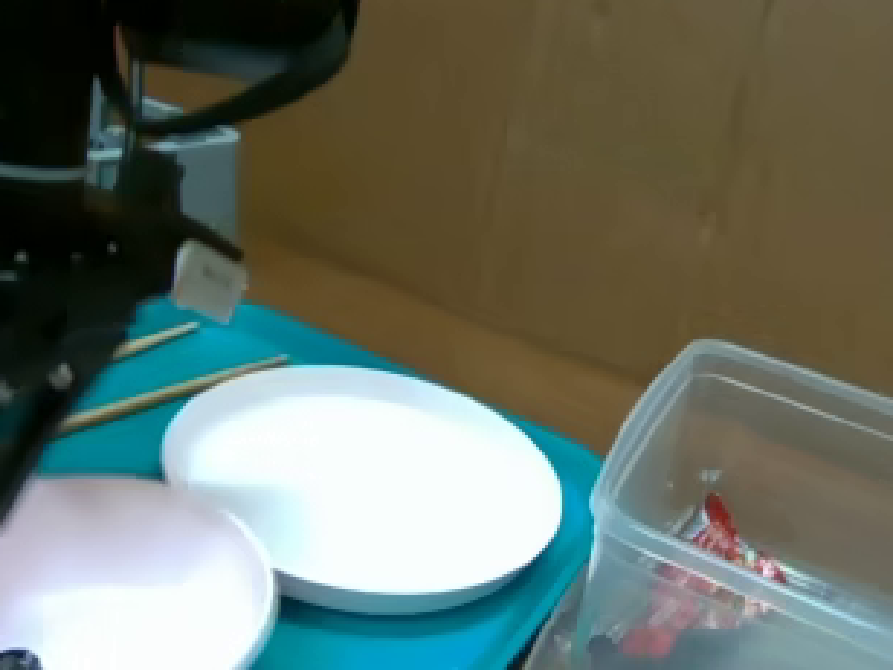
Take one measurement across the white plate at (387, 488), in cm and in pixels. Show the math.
Real span: about 17.9 cm
Edges: (163, 462), (557, 518)
Span in the image = sqrt((557 - 163)^2 + (518 - 462)^2) = 398 px
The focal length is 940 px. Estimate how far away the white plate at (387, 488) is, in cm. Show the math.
Depth = focal length * real span / span in the image = 940 * 17.9 / 398 = 42.3 cm
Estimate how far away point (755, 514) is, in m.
0.45
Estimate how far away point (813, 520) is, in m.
0.45
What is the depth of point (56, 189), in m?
0.25
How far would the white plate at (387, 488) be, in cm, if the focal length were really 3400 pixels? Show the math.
Depth = focal length * real span / span in the image = 3400 * 17.9 / 398 = 152.9 cm
